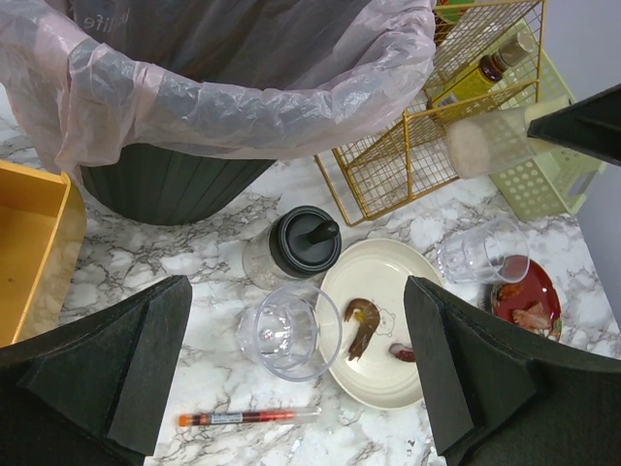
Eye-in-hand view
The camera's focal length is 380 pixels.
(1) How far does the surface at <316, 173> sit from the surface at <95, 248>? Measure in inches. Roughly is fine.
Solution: 10 in
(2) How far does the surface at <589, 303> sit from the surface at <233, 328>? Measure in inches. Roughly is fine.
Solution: 26 in
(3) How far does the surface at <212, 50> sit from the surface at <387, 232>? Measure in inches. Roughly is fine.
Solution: 12 in
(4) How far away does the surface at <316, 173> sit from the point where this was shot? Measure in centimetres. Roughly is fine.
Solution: 49 cm
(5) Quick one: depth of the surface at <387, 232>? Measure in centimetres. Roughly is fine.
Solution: 51 cm
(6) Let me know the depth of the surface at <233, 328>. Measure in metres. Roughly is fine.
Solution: 0.39 m
